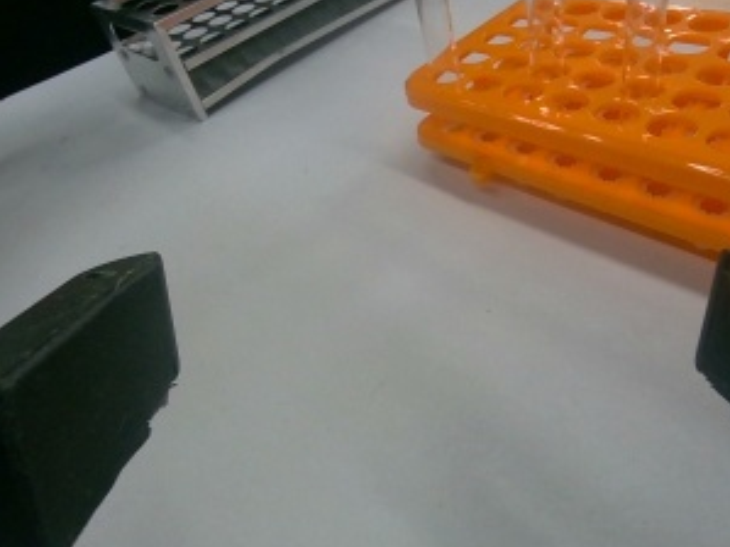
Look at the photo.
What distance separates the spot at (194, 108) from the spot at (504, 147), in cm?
24.3 cm
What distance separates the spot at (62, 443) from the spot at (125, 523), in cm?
14.9 cm
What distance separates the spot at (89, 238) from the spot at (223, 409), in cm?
16.9 cm
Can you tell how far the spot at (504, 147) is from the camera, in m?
0.255 m
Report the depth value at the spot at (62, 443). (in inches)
2.6 in
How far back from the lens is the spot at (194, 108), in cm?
39.3 cm
